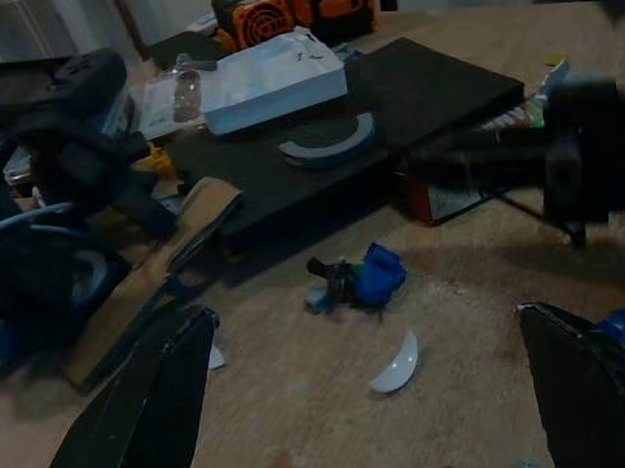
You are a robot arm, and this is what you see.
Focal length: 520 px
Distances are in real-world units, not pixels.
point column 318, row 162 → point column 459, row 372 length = 16 cm.
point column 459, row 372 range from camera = 24 cm.
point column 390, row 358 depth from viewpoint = 25 cm.
